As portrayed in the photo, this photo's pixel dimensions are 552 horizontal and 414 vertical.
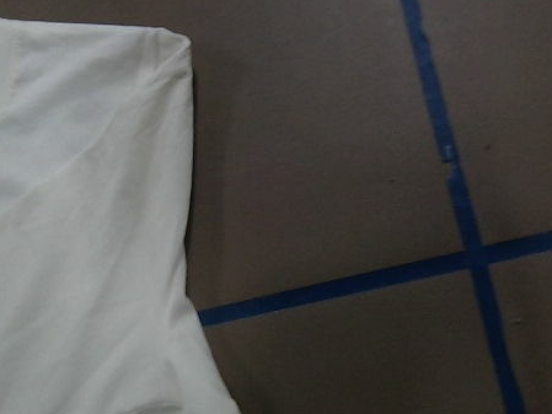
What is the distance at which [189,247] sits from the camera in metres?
0.344

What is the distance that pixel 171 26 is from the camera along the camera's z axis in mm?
369

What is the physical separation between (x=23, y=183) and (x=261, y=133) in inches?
6.34

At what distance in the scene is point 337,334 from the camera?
12.59 inches

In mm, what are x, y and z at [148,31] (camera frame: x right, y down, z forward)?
(-83, -114, 367)

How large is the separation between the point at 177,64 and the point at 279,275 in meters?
0.146

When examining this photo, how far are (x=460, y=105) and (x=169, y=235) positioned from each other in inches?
7.36

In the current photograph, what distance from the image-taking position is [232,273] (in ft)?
1.104

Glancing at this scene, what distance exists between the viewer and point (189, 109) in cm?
35.6

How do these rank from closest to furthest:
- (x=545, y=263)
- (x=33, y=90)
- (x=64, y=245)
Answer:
(x=545, y=263) < (x=64, y=245) < (x=33, y=90)

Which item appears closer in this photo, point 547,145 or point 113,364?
point 547,145

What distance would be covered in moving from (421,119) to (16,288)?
269 mm

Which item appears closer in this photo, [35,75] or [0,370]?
[0,370]

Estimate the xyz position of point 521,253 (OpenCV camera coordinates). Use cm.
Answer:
(13.2, 2.5, 30.8)

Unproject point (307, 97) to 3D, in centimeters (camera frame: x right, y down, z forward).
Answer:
(1.9, -6.6, 34.4)

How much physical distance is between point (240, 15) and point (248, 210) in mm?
126

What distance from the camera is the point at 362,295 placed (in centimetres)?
32.0

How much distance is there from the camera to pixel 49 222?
0.361 m

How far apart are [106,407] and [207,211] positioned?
0.129 m

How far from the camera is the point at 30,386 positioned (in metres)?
0.344

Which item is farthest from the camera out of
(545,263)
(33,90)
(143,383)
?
(33,90)

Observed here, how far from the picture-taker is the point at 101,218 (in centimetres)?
35.4
